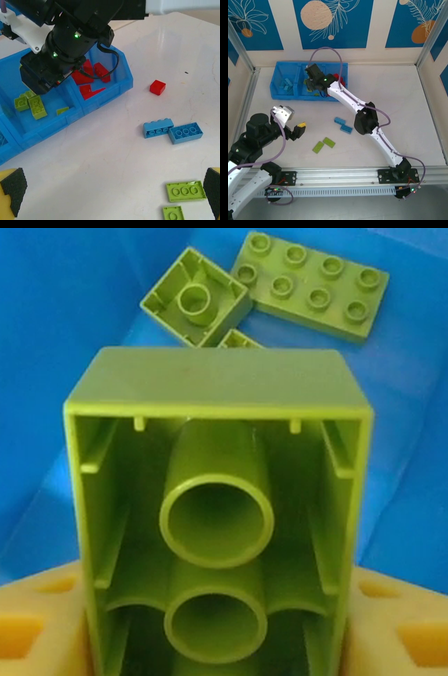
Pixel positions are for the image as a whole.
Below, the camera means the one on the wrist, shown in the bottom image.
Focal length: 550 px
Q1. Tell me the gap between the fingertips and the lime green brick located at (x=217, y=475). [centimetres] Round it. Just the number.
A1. 4

